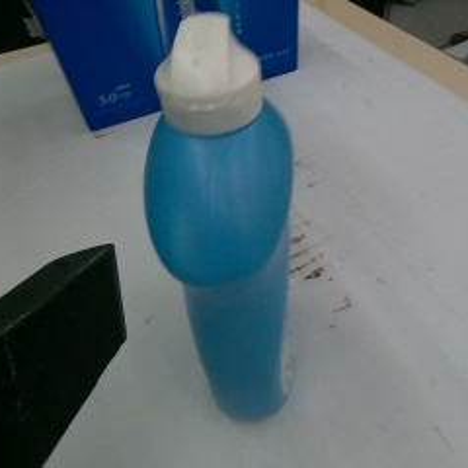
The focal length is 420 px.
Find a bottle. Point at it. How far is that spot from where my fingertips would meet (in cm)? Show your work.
Where the fingertips would meet: pixel (323, 266), depth ≈ 11.2 cm
Bottle: pixel (225, 242), depth ≈ 12.8 cm
Forward = object depth - fingertip depth = 12.8 - 11.2 = 1.6 cm
Right of the fingertips ≈ -2.8 cm
Down from the fingertips ≈ -0.6 cm
Distance = sqrt(forward^2 + right^2 + down^2) = sqrt(1.6^2 + (-2.8)^2 + (-0.6)^2) = 3.3 cm
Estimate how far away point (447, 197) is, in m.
0.353
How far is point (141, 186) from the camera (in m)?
0.370
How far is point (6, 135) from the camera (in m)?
0.426
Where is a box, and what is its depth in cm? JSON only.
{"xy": [119, 49], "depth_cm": 38.7}
